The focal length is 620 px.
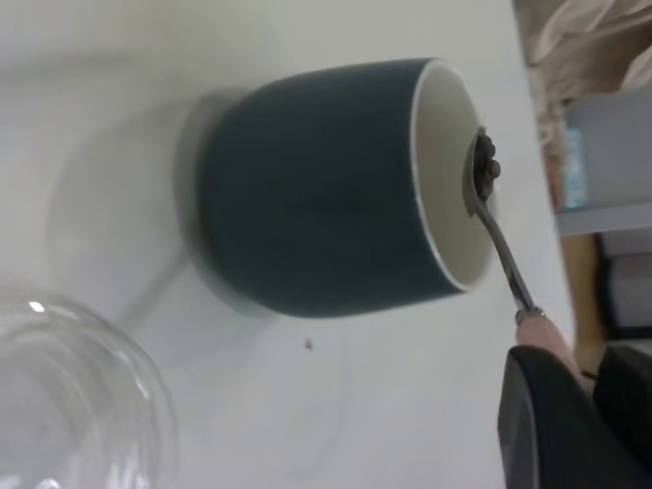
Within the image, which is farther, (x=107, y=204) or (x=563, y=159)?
(x=563, y=159)

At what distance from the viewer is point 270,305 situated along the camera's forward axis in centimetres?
24.4

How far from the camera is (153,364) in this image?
212 millimetres

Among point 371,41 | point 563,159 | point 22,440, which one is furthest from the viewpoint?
point 563,159

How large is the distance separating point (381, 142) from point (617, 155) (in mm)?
1398

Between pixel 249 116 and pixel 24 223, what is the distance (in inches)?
3.32

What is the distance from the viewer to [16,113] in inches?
7.18

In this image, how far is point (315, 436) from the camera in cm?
28.3

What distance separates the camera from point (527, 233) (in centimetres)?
63.5

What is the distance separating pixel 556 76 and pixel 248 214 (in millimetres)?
999

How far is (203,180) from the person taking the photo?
0.240m

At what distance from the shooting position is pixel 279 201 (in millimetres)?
213

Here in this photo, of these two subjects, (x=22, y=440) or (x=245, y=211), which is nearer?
(x=22, y=440)

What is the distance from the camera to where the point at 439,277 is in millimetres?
201

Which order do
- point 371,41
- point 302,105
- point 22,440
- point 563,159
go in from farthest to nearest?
point 563,159
point 371,41
point 302,105
point 22,440

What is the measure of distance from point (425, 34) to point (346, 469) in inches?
12.29

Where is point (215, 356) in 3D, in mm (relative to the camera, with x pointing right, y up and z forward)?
(-45, -40, 237)

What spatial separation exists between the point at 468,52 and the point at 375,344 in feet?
1.017

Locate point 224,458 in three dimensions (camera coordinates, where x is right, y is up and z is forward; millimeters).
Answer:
(-40, -77, 235)

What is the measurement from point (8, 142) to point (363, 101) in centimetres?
10.5

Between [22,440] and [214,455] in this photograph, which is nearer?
[22,440]

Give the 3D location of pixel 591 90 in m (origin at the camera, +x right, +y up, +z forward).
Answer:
(0.447, 0.281, 1.091)

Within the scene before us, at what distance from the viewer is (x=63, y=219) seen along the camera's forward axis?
0.191m
